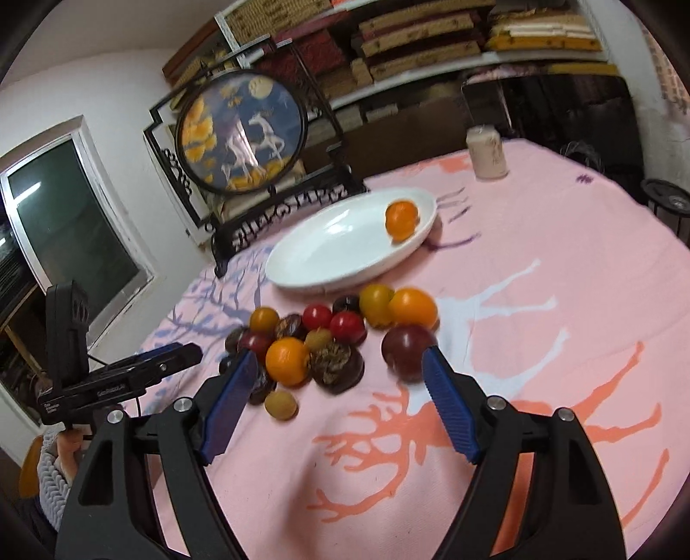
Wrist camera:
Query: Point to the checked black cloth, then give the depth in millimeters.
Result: I can't find the checked black cloth in this picture.
Query: How far back from the lens is the plate?
Result: around 410 mm
Query: How far from the spot at pixel (424,423) is the dark plum at (406,352)?
Result: around 49 mm
